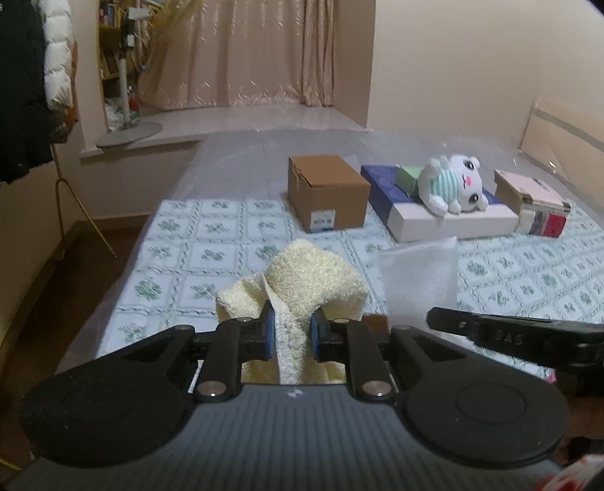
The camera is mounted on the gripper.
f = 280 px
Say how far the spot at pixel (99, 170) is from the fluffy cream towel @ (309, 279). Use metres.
1.49 metres
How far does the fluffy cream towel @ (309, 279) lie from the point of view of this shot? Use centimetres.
14 centimetres
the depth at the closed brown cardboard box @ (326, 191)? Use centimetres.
50 centimetres
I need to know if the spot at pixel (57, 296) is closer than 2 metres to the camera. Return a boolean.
True
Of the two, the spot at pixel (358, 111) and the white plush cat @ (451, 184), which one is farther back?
The spot at pixel (358, 111)
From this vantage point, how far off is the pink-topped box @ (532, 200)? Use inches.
21 inches
